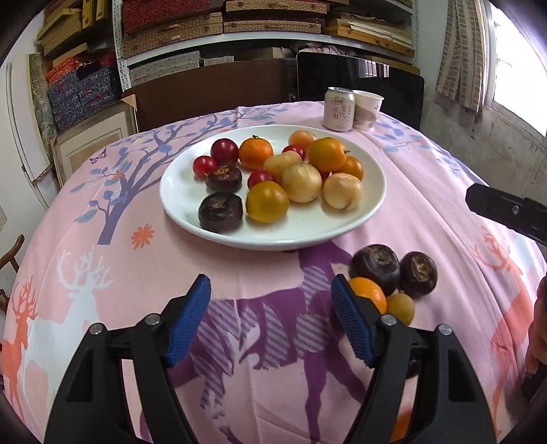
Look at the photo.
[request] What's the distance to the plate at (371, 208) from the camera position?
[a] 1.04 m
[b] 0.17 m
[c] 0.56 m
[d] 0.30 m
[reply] [b]
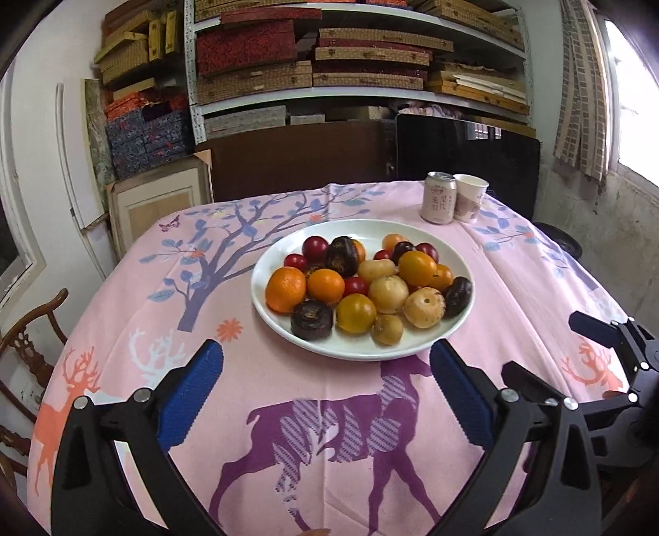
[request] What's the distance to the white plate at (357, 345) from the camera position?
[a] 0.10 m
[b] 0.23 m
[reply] [b]
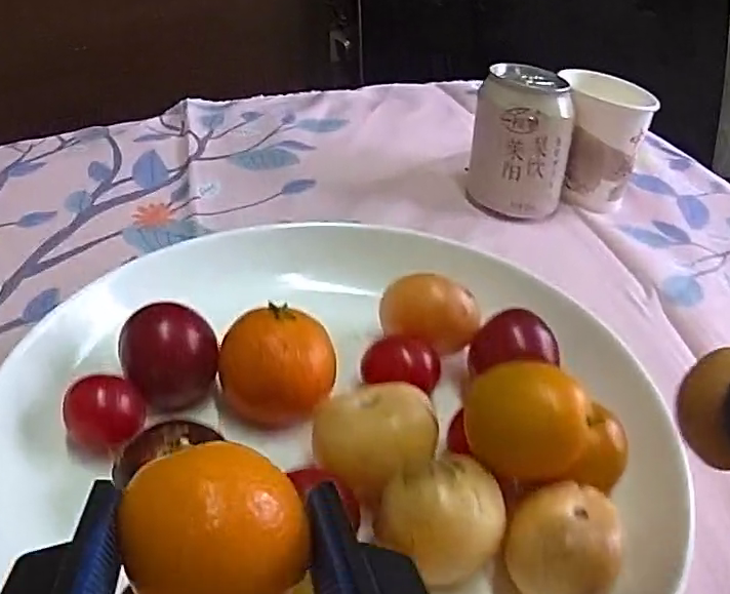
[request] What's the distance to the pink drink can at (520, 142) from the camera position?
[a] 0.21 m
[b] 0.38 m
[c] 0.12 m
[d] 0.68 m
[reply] [b]
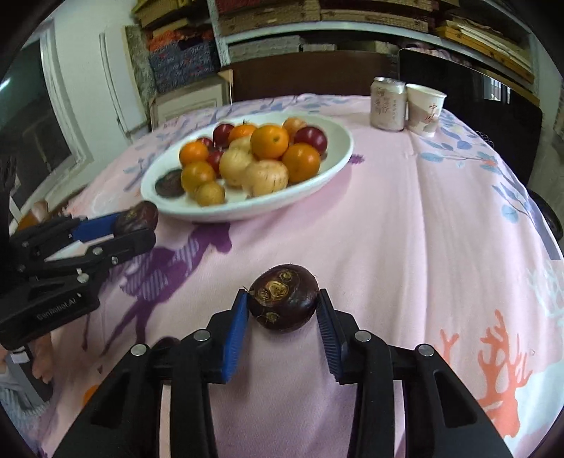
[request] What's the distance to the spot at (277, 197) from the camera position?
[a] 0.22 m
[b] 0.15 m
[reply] [b]
